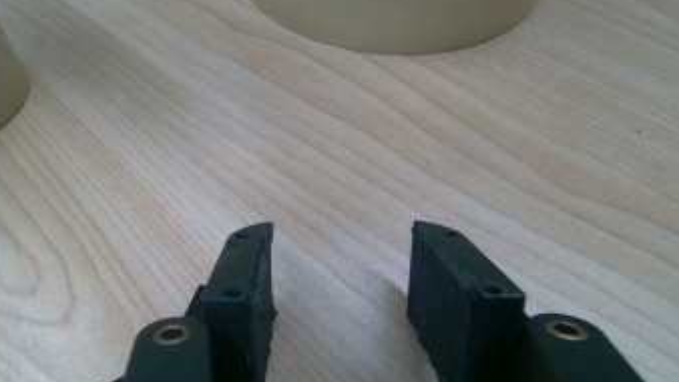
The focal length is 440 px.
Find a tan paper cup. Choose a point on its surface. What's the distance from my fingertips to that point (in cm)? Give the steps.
Where the fingertips would meet: pixel (339, 252), depth ~ 11.2 cm
Tan paper cup: pixel (366, 19), depth ~ 15.2 cm
Ahead = object depth - fingertip depth = 15.2 - 11.2 = 4.0 cm
Right of the fingertips ~ 1.3 cm
Down from the fingertips ~ -7.9 cm
Straight-line distance = sqrt(ahead**2 + right**2 + down**2) = sqrt(4.0**2 + 1.3**2 + (-7.9)**2) = 8.9 cm
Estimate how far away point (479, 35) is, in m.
0.160
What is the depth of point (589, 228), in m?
0.122
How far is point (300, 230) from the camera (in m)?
0.122
